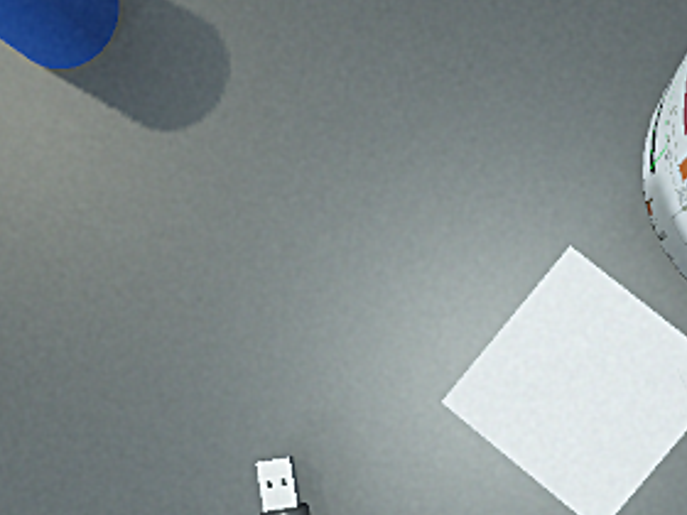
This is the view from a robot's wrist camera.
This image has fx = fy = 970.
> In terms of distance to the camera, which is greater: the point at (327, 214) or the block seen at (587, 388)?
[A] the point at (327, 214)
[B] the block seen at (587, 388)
[A]
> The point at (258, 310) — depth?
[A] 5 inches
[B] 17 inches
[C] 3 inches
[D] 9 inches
[D]
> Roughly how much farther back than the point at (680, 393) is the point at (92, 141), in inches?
3 inches
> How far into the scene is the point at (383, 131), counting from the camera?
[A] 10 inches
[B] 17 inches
[A]
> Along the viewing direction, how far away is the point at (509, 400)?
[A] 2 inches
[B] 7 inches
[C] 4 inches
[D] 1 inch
[B]
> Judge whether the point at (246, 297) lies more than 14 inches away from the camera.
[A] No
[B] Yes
[A]
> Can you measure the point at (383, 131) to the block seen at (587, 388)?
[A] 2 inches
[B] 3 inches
[B]
